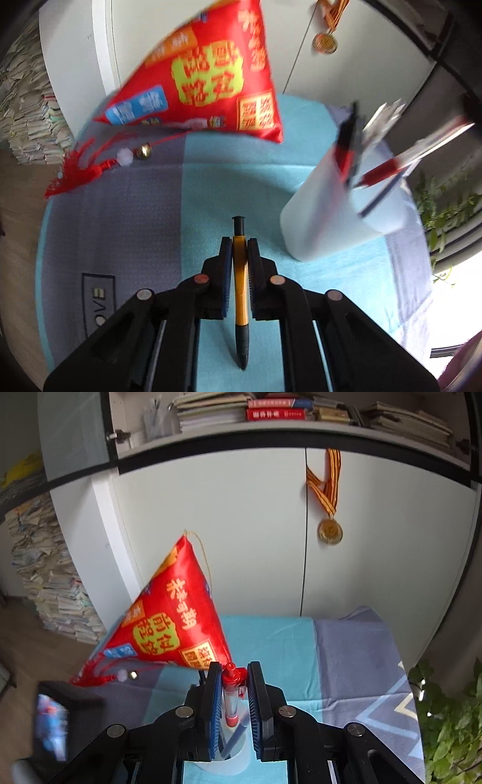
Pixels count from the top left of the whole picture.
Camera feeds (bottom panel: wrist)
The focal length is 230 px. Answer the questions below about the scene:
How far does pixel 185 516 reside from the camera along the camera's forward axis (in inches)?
22.31

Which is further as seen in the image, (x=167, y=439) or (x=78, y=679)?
(x=167, y=439)

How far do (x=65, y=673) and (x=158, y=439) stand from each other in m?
1.24

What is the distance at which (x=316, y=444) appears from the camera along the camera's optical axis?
41.7 centimetres

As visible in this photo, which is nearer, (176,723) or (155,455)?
(176,723)

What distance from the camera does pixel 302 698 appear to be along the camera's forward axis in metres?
0.28

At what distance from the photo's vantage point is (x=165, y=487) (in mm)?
527

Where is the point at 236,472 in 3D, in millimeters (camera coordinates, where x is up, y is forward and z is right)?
(270, 482, -10)

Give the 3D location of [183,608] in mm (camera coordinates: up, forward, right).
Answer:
(-26, 287, -75)

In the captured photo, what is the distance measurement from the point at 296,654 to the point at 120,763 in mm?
335

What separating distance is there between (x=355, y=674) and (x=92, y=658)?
47.8cm

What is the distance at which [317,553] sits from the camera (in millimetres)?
556

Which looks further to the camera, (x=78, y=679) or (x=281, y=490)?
(x=281, y=490)

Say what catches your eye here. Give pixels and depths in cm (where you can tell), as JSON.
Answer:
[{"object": "striped ribbon", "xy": [334, 475], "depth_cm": 43.2}, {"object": "translucent white plastic pen cup", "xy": [236, 753]}, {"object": "red cap", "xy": [232, 676], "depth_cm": 11.3}]

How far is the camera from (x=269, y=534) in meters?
0.56

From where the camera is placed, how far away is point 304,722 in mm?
68

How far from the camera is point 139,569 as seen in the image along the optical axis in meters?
0.70

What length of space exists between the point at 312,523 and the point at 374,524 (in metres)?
0.16
